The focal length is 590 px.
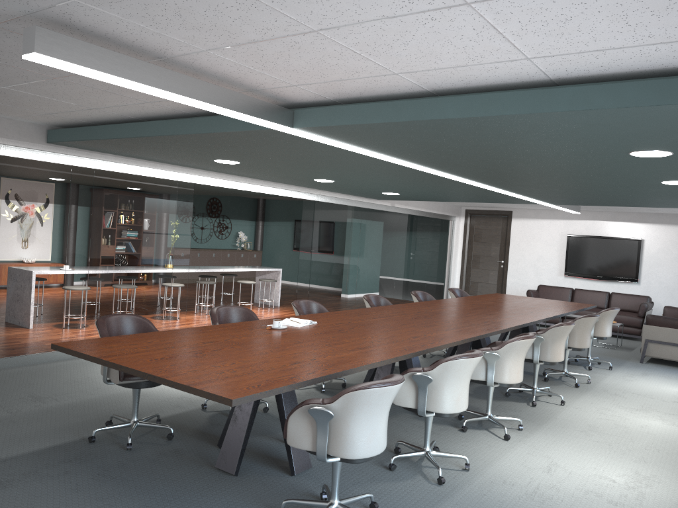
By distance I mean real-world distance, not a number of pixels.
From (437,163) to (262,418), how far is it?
2.43 m

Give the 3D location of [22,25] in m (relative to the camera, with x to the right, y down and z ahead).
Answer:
(-1.35, -0.97, 2.50)

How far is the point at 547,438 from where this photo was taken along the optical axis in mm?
4345

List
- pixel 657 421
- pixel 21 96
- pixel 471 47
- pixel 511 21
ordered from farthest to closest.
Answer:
pixel 657 421, pixel 21 96, pixel 471 47, pixel 511 21

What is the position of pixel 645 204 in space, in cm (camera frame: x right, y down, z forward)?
(372, -61, 711)

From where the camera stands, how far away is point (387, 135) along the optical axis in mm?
3649

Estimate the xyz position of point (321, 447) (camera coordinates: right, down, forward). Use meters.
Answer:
(-0.08, 0.87, 2.64)

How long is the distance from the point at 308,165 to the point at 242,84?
7.64ft

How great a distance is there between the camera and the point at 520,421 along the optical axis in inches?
176

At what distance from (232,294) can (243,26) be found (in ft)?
29.3

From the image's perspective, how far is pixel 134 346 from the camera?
3230 mm

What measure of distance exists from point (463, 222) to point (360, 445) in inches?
417

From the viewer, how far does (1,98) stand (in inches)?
164

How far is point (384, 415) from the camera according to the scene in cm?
271

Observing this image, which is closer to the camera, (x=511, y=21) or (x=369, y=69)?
(x=511, y=21)

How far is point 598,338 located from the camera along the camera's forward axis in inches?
278

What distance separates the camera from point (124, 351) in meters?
3.08

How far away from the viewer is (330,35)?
2.35 metres

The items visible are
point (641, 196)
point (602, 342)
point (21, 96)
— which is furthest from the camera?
point (602, 342)

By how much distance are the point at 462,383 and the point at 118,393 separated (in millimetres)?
2831

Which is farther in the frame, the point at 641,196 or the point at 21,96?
the point at 641,196

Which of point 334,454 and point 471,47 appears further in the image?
point 334,454

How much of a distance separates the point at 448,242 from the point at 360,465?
9407 millimetres
